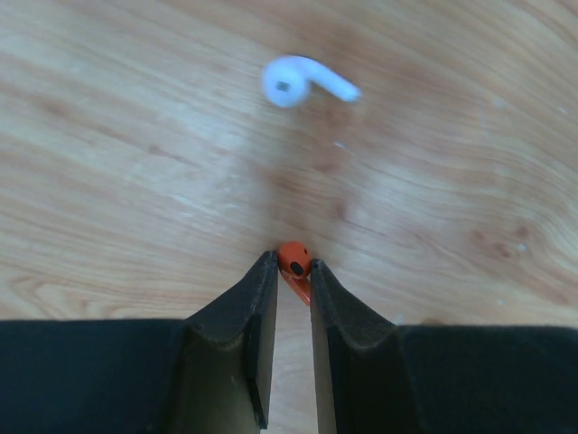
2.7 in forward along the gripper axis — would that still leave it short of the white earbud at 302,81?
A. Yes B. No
B
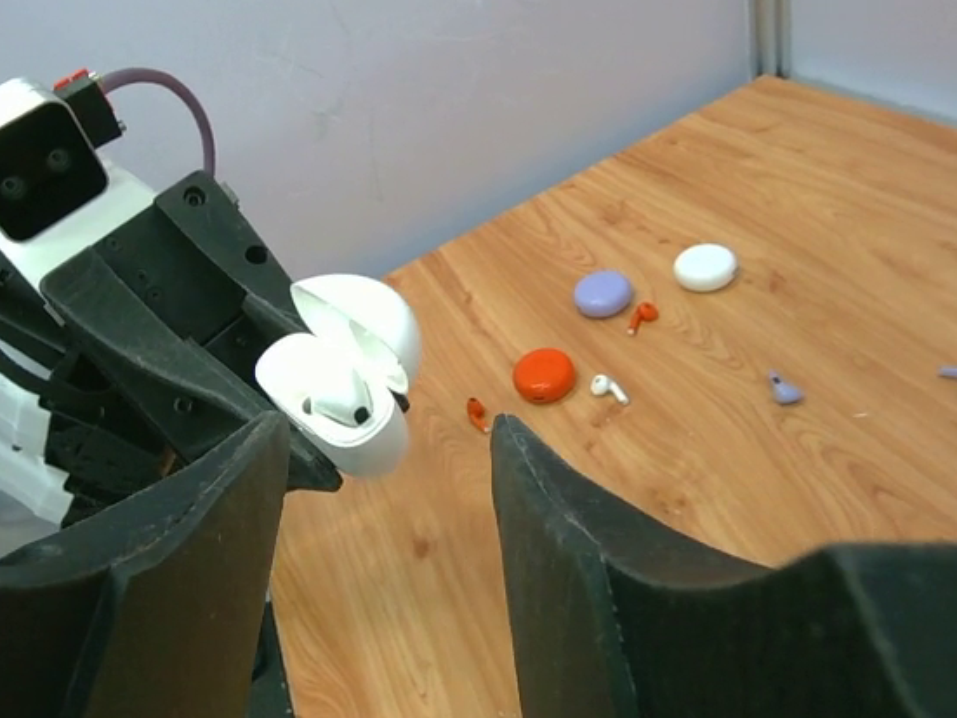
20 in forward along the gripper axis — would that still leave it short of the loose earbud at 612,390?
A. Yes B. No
B
